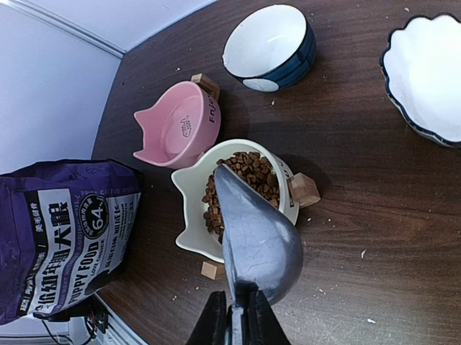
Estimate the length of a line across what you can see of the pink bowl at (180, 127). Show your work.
Actual size ≈ 13.4 cm
Opposite edges: (137, 158), (216, 101)
Apparent size = √((216 - 137)² + (158 - 101)²) = 97 px
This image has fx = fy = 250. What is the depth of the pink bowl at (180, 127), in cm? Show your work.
Depth = focal length · actual size / apparent size = 250 · 13.4 / 97 = 34.5 cm
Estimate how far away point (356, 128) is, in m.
0.23
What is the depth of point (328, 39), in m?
0.27
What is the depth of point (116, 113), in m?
0.59
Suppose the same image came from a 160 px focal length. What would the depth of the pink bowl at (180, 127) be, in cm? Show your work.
Depth = focal length · actual size / apparent size = 160 · 13.4 / 97 = 22.1 cm
